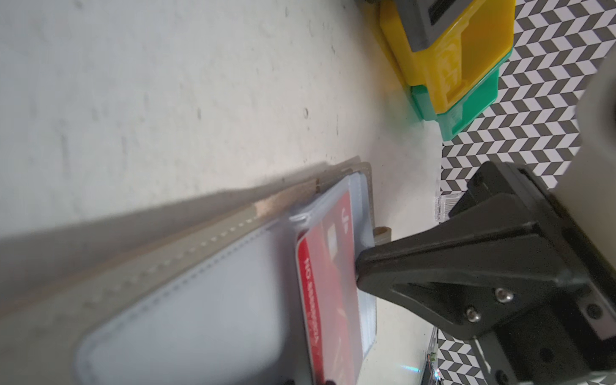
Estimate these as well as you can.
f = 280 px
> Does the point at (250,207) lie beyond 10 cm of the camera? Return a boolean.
false
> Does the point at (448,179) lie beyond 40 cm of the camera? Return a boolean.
true
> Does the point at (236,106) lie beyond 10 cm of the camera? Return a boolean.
false
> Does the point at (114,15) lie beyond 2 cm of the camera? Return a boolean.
true
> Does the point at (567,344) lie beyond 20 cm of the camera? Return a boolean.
false
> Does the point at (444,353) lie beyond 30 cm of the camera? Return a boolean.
true
